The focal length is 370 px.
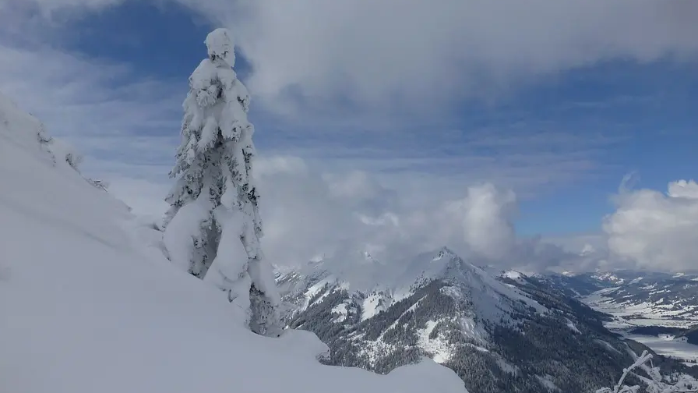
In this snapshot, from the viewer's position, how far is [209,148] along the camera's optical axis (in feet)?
44.8

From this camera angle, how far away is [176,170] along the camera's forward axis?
13830 millimetres

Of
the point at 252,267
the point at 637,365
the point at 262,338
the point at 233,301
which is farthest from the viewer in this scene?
the point at 252,267

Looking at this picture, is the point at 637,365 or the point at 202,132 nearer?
the point at 637,365

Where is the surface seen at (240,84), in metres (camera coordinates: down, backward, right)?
(-4.08, -13.65, -4.04)

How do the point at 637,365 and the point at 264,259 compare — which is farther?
the point at 264,259

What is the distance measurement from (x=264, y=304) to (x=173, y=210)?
5.20 meters

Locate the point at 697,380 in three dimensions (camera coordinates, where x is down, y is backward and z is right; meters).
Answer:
(2.27, -4.69, 4.29)

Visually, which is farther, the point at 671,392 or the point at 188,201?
the point at 188,201

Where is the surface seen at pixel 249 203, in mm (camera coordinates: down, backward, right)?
(251, -13903, -3787)

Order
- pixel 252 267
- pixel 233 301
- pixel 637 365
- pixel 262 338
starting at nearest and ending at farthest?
pixel 637 365
pixel 262 338
pixel 233 301
pixel 252 267

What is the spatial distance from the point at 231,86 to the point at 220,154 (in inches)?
101

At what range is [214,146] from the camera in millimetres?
14007

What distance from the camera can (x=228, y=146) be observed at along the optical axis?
13.7 m

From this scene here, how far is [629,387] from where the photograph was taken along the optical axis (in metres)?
4.97

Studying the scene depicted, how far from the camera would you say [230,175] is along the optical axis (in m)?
13.6

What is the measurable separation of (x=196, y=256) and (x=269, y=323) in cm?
372

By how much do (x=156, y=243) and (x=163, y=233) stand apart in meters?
1.37

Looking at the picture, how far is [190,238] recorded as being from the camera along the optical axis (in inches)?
509

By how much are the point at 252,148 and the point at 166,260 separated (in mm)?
5971

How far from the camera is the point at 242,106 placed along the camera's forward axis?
1370 cm

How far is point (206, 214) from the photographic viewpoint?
539 inches

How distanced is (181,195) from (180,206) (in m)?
0.51
